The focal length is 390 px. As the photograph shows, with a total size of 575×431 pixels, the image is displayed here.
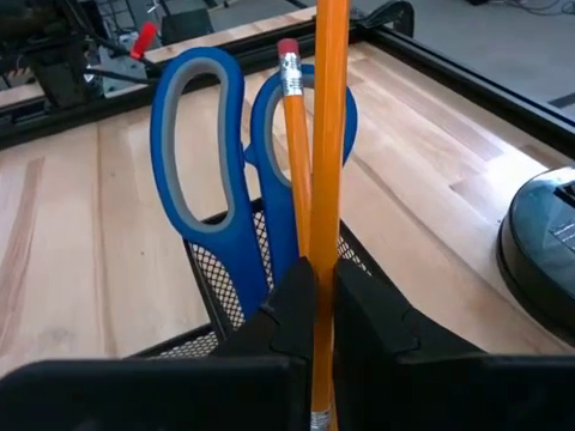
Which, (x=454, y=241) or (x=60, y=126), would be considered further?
(x=60, y=126)

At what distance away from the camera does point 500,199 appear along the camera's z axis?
0.271m

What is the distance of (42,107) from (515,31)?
2820 mm

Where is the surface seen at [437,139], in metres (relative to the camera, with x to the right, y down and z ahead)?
(0.130, -0.066, 0.332)

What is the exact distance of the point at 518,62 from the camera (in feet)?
6.959

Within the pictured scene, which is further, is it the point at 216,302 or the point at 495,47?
the point at 495,47

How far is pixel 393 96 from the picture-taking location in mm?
394

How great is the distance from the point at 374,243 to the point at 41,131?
38.5cm

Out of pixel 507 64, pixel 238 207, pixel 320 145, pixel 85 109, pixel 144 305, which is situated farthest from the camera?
pixel 507 64

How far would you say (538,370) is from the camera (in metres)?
0.035

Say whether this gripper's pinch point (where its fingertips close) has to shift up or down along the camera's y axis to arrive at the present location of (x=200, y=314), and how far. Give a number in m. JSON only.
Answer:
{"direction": "down", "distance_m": 0.043}

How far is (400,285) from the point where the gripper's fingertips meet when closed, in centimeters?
13.8

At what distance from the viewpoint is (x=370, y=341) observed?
71 millimetres

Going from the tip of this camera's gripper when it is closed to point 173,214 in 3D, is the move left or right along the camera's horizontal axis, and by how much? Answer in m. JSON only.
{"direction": "left", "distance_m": 0.052}

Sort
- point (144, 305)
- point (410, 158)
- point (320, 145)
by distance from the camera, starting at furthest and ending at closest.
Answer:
1. point (410, 158)
2. point (144, 305)
3. point (320, 145)

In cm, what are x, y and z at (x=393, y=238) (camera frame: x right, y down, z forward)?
(7.1, 1.6, 26.0)

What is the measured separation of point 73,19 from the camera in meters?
0.388

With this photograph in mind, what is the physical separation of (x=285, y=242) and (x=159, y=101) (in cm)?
6.7

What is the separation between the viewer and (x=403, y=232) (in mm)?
262

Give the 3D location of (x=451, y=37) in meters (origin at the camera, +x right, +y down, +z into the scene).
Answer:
(1.058, -1.150, 2.473)

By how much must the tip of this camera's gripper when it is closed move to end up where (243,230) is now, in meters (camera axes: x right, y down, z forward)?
(-0.027, -0.012, 0.027)

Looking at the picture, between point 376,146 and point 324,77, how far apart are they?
25.5 cm

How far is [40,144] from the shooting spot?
0.420 m

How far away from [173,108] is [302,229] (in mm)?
64

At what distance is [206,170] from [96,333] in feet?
0.529

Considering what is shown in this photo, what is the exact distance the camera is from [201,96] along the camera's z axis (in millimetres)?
452

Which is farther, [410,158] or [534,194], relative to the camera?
[410,158]
